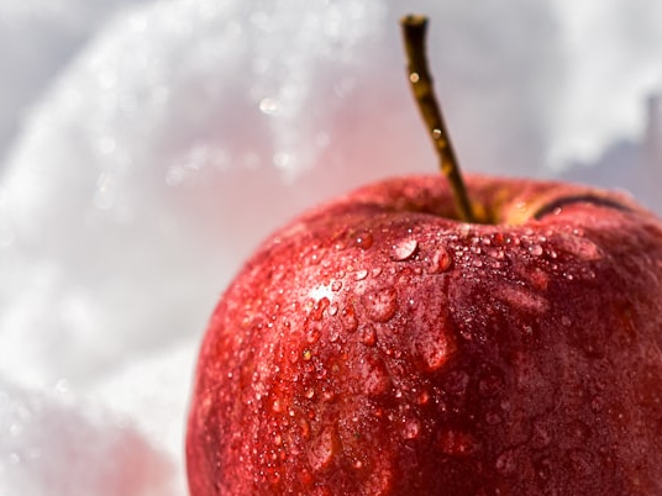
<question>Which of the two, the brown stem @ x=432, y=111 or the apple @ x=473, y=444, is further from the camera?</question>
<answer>brown stem</answer>
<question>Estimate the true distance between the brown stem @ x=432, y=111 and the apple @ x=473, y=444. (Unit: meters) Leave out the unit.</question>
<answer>0.052</answer>
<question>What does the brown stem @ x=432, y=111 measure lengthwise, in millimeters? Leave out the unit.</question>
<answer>29</answer>
